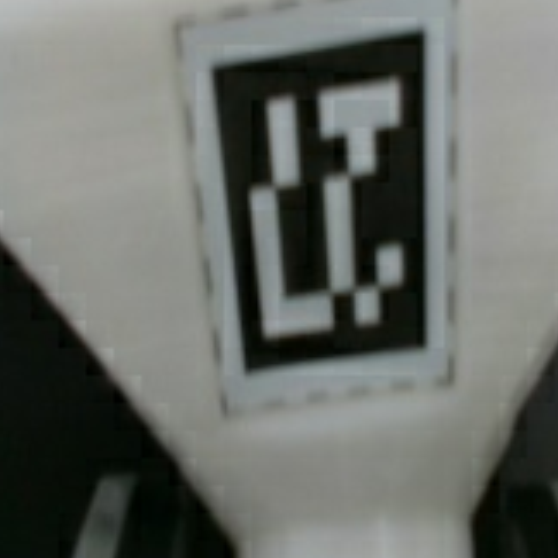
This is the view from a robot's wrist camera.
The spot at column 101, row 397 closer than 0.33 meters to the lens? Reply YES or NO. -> YES
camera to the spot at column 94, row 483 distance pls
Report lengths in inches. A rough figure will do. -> About 5 inches
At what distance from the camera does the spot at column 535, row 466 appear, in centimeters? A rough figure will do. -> About 11 centimeters
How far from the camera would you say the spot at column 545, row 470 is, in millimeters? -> About 108 millimeters
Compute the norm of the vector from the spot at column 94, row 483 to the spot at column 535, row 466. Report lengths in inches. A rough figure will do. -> About 4 inches
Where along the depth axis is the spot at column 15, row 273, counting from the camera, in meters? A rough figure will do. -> About 0.15 meters
